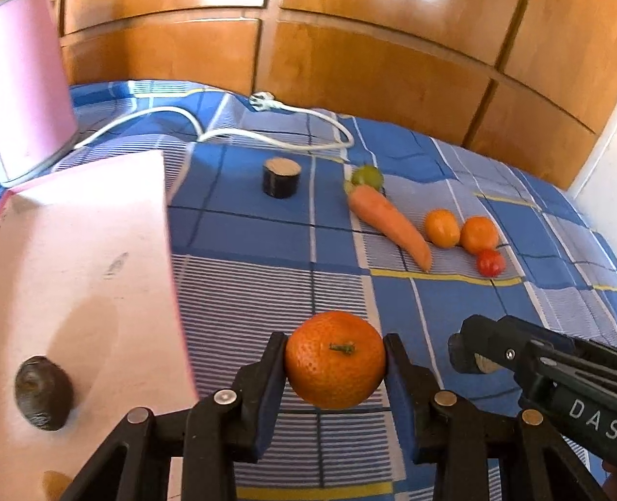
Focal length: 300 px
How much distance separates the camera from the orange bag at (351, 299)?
I can't answer that: there isn't an orange bag in the photo.
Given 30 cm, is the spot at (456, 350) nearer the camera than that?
Yes
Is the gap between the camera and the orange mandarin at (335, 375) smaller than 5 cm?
No
